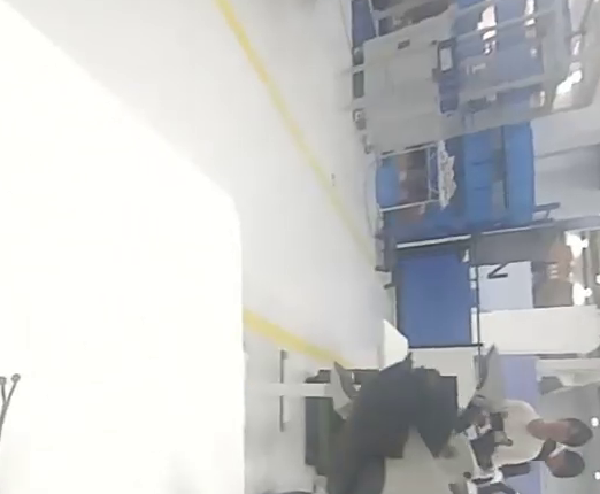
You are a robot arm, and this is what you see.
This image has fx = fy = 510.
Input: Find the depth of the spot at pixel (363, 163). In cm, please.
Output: approximately 607.7 cm
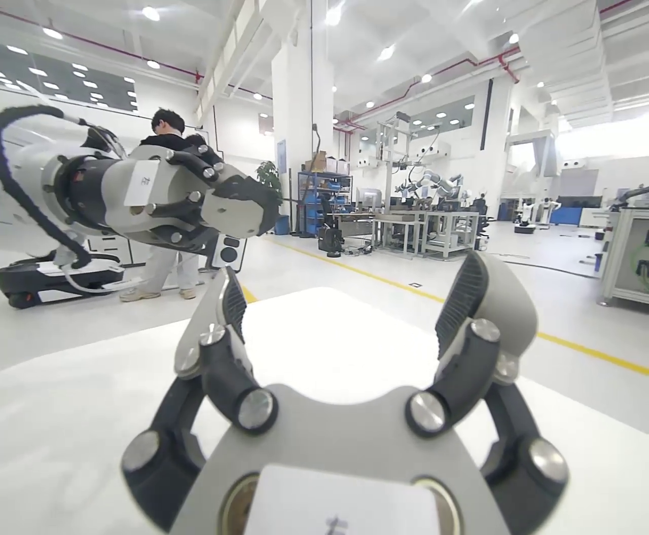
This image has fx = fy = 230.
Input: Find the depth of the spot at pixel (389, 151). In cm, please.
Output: approximately 440.5 cm
